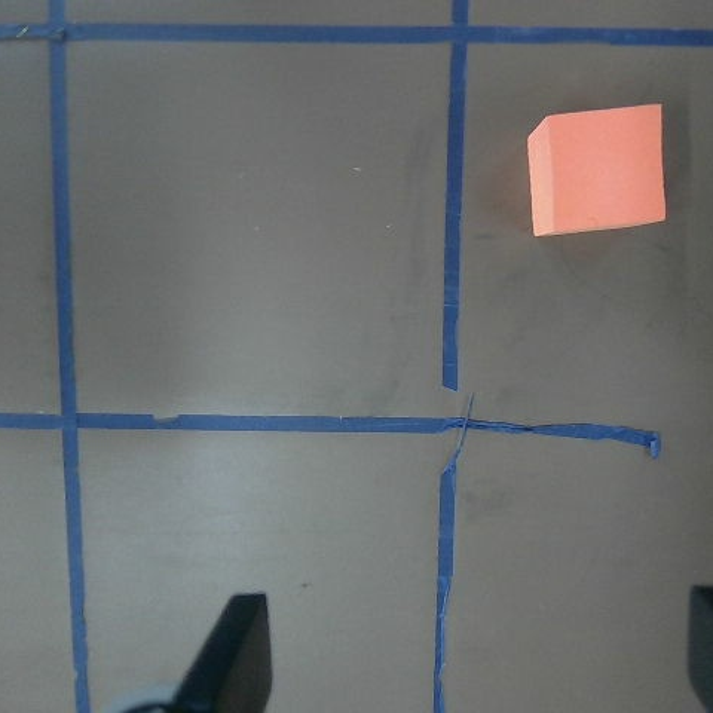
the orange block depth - 36 cm
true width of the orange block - 7 cm
